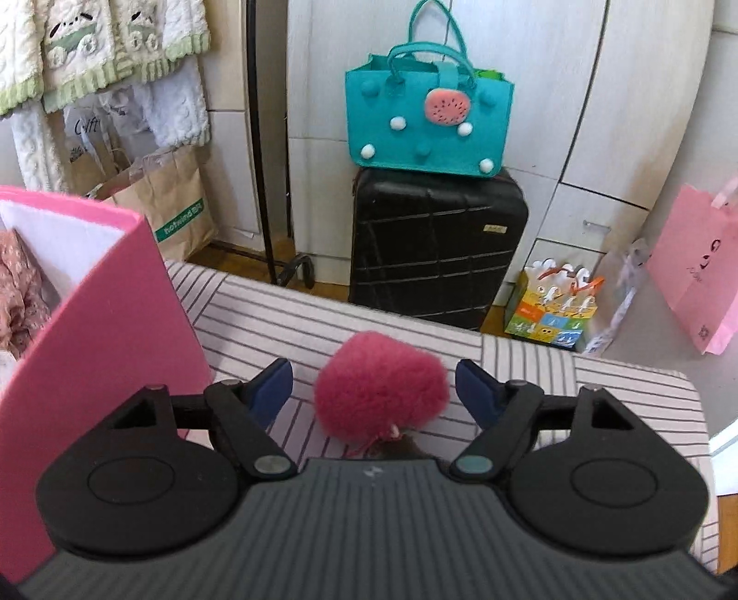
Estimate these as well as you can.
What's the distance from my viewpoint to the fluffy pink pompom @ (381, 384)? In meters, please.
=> roughly 0.148 m
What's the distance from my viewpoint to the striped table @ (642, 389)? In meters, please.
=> roughly 0.193 m
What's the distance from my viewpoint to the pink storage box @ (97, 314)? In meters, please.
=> roughly 0.084 m
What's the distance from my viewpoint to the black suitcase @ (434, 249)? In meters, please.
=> roughly 0.693 m
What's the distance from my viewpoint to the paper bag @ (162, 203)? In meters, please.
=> roughly 0.785 m
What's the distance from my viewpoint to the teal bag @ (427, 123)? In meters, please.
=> roughly 0.564 m
